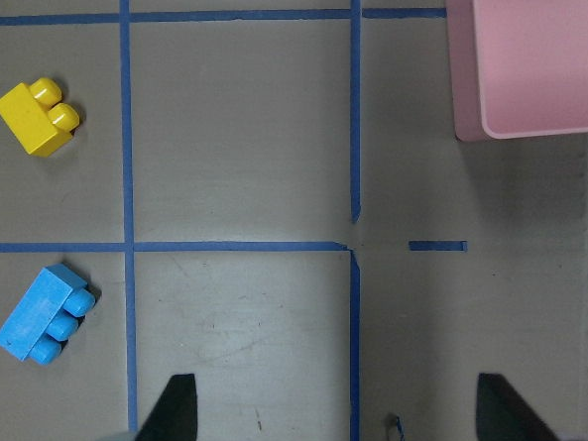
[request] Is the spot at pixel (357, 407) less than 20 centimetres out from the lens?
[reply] No.
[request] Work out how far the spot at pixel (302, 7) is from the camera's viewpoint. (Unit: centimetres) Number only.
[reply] 47.1
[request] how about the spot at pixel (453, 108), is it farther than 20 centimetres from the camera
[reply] Yes.
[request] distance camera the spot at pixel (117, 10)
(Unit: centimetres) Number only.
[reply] 48.1
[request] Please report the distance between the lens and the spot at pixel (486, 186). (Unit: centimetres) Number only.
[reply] 47.0
